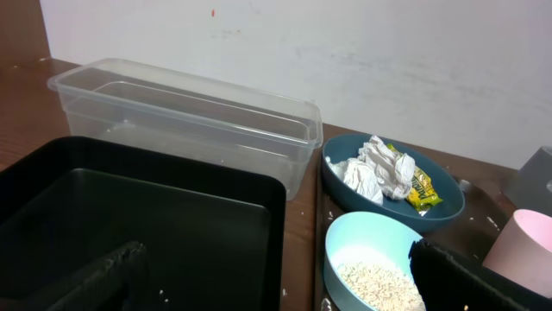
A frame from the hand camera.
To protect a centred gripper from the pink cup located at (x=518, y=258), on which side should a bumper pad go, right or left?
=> right
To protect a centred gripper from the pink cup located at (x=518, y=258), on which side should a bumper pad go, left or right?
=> right
